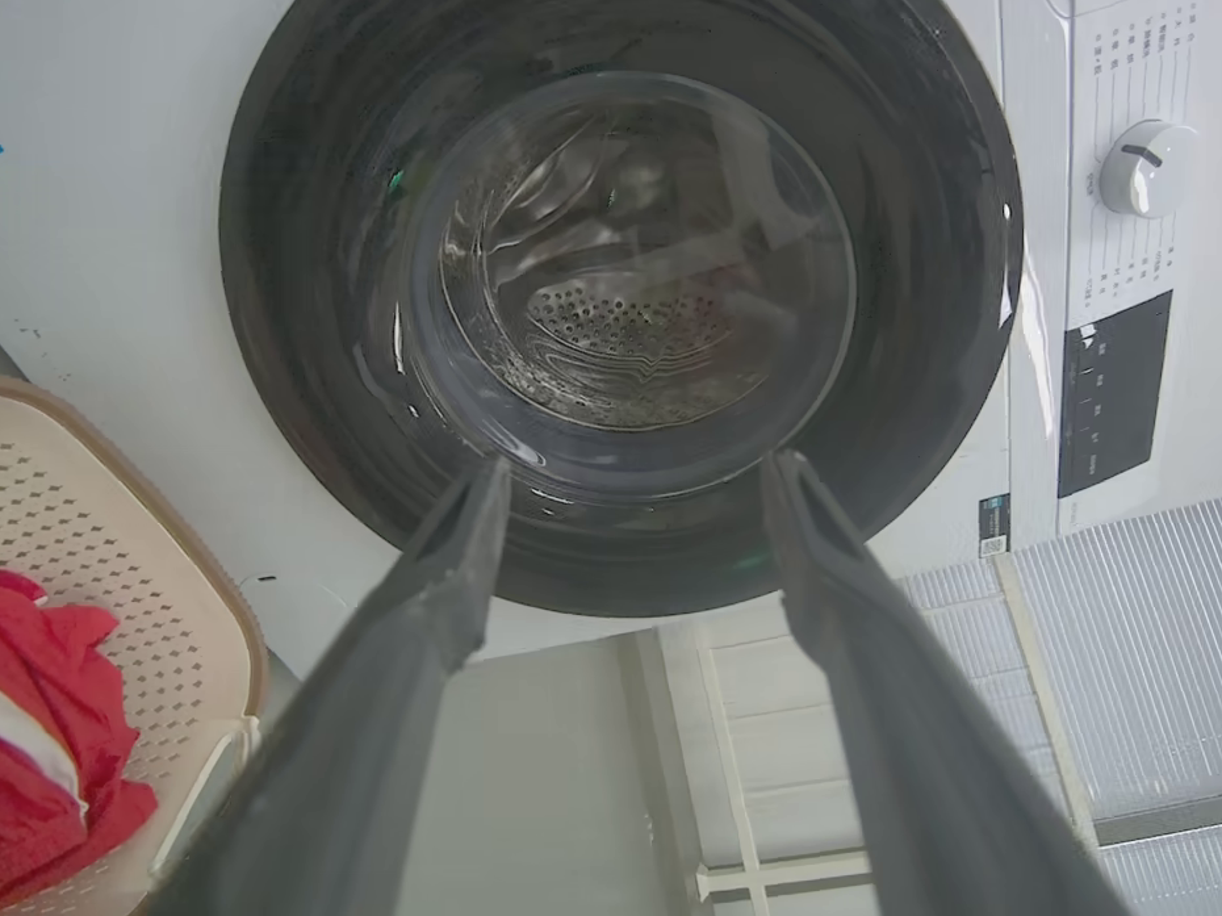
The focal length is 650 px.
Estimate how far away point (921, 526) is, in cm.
53.1
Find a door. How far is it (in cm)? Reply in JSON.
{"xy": [619, 279], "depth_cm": 47.1}
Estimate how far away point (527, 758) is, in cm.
114.5
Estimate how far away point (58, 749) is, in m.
0.36
